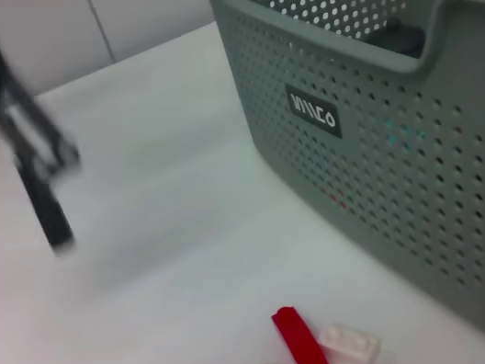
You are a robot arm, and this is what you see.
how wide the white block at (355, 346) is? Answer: Somewhere near 0.018m.
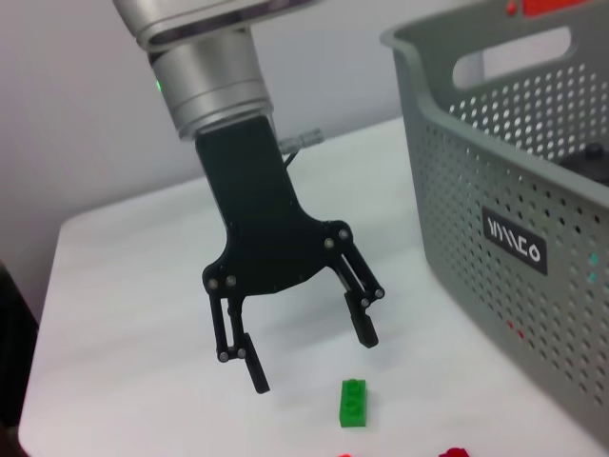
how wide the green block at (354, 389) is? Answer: Somewhere near 0.016m.
